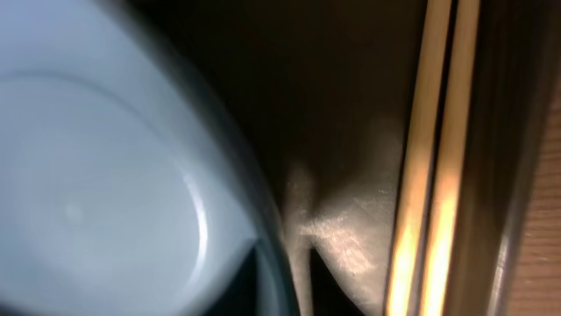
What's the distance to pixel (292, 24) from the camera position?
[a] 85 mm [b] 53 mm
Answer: [a] 85 mm
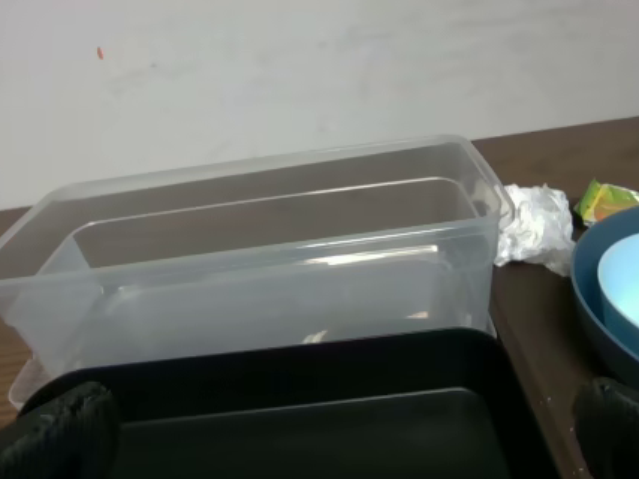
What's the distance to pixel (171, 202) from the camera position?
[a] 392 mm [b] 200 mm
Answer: [a] 392 mm
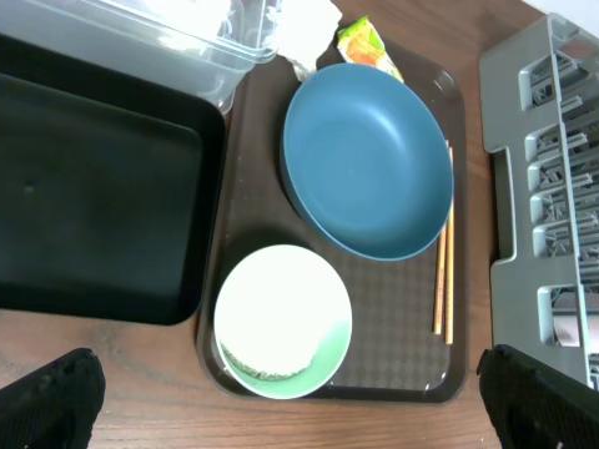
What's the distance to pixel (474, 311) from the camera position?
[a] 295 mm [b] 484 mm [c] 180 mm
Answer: [b] 484 mm
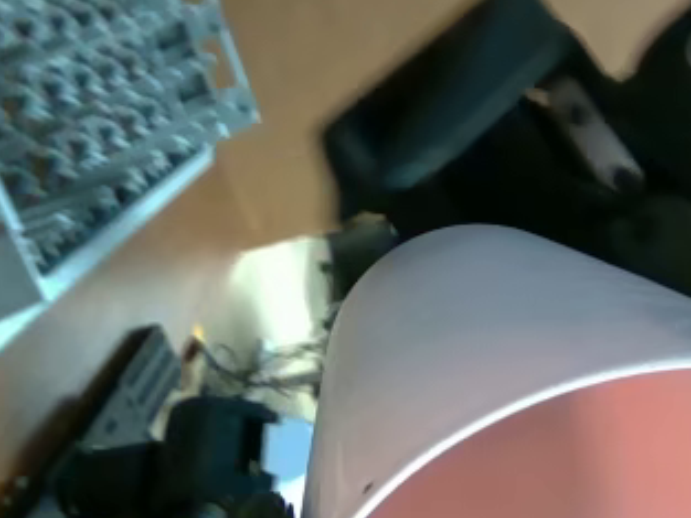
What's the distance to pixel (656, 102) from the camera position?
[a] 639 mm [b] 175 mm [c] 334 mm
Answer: [b] 175 mm
